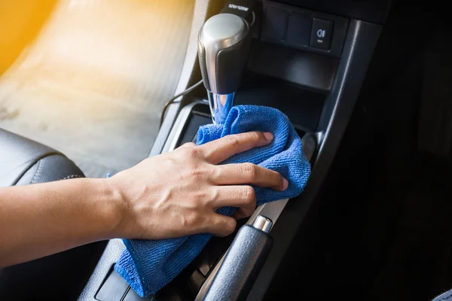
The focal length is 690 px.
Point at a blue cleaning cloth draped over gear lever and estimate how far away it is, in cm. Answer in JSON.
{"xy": [184, 250], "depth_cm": 78.0}
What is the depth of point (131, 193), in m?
0.783
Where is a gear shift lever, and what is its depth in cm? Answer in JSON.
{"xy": [223, 60], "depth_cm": 81.7}
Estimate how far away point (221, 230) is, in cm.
78.3
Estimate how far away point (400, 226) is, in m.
1.153
